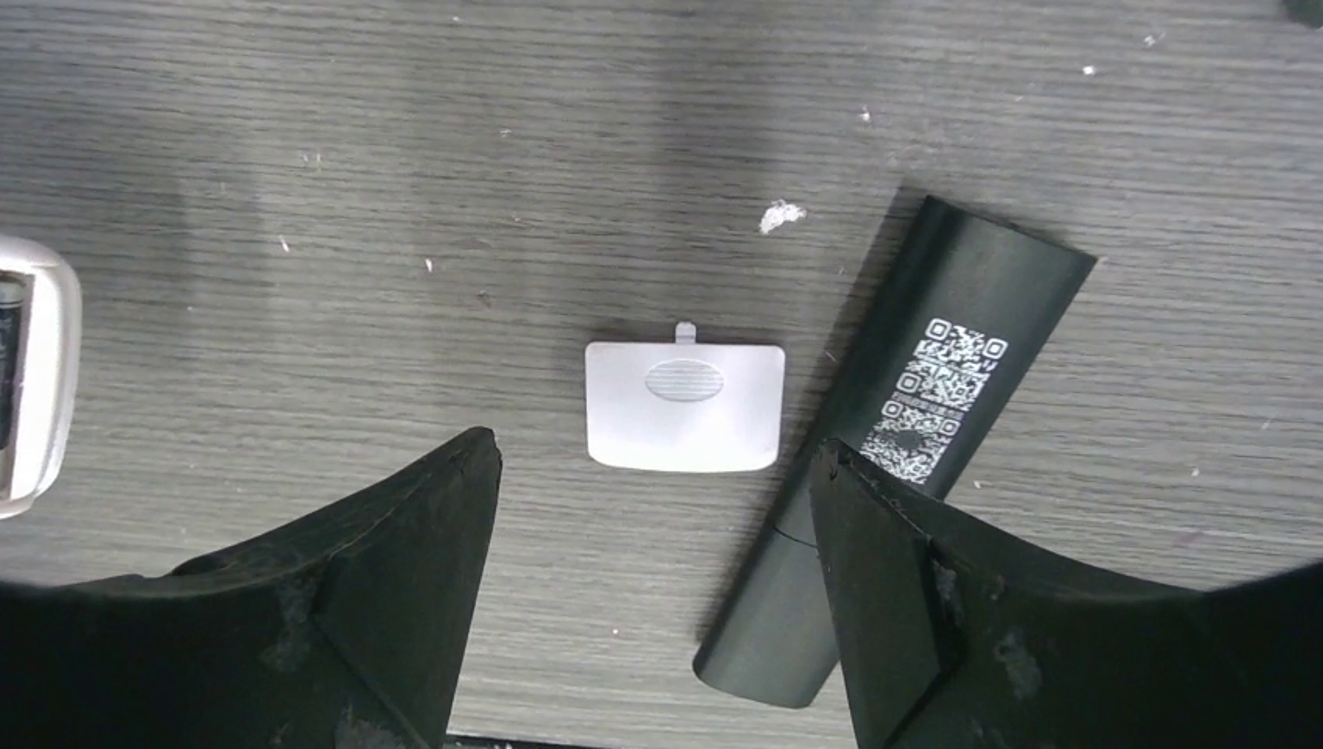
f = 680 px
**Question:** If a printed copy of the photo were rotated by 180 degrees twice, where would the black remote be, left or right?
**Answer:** right

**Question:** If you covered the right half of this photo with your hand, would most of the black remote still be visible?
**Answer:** no

